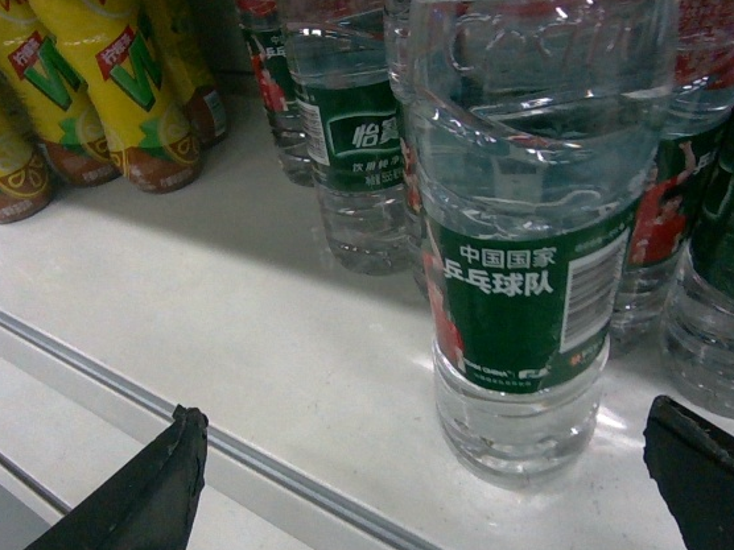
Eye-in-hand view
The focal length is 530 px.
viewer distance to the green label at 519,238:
118 millimeters
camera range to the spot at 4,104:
406 millimeters
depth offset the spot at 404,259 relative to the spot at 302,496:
83 millimeters
